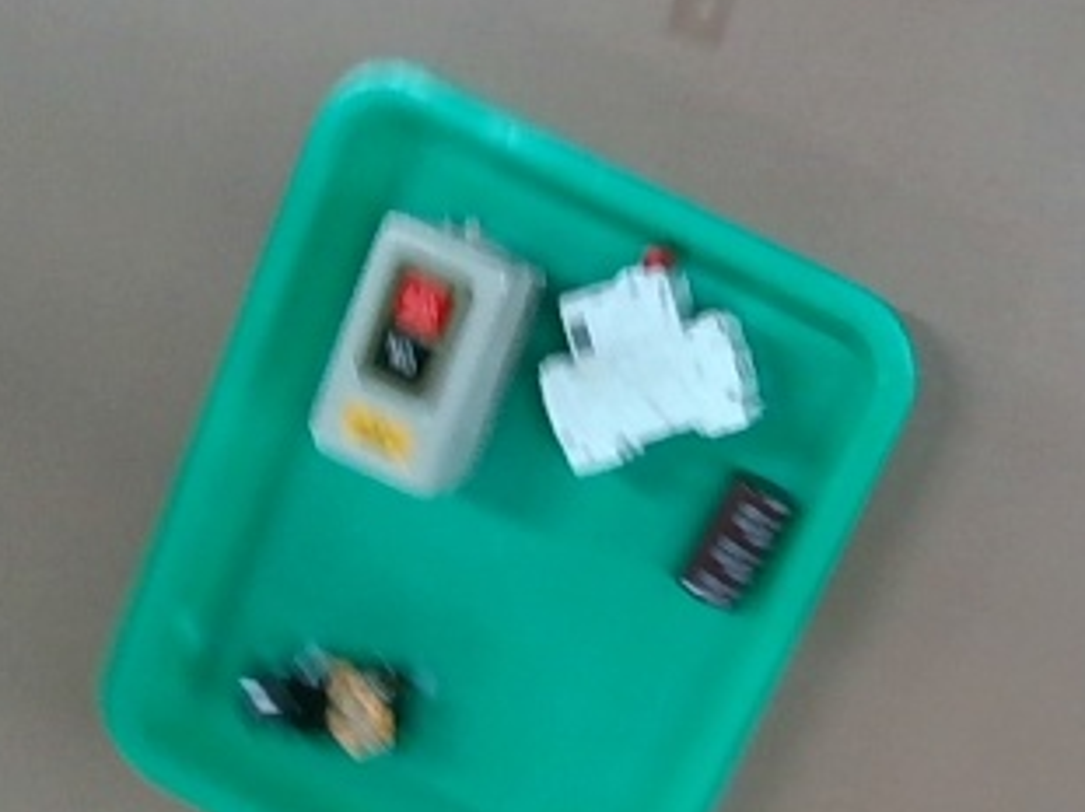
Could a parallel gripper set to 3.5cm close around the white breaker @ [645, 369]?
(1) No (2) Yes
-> (1)
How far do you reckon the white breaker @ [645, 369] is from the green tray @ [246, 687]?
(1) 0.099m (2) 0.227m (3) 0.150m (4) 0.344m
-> (2)
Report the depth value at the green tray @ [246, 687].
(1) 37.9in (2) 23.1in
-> (2)
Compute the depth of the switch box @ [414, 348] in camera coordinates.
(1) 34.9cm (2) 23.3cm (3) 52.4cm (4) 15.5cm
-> (3)
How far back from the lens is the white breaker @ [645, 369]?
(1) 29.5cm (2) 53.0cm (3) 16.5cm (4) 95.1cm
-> (2)
